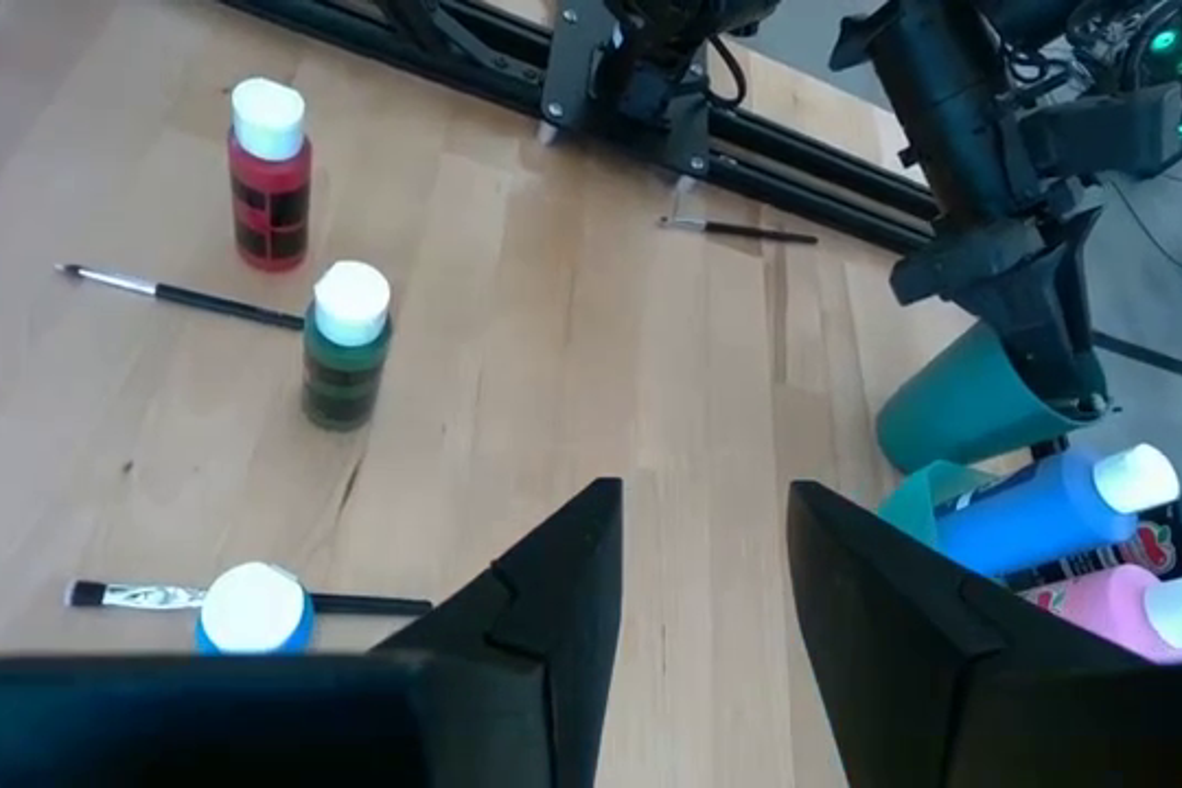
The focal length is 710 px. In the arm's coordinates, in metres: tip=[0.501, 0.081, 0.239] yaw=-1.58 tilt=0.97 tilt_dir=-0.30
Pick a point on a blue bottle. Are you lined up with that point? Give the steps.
Blue bottle: at (255, 609)
Going straight down, the gripper lands at: (449, 710)
Gap right in the picture ≈ -0.075 m
Gap up in the picture ≈ 0.011 m
Picture right, in the arm's axes = (cos(yaw), sin(yaw)) = (cos(-1.58), sin(-1.58)) = (-0.009, -1.000)
Picture up, in the arm's axes = (-sin(yaw), cos(yaw)) = (1.000, -0.009)
Move = gap right × picture right + gap up × picture up = -0.075 × (-0.009, -1.000) + 0.011 × (1.000, -0.009) = (0.012, 0.075) m
Target = tip + move = (0.501, 0.081) + (0.012, 0.075) = (0.513, 0.156) m
Length of the move = √(0.012² + 0.075²) = 0.076 m
Lined up (within 0.02 m)? 0.076 ≥ 0.02, so no
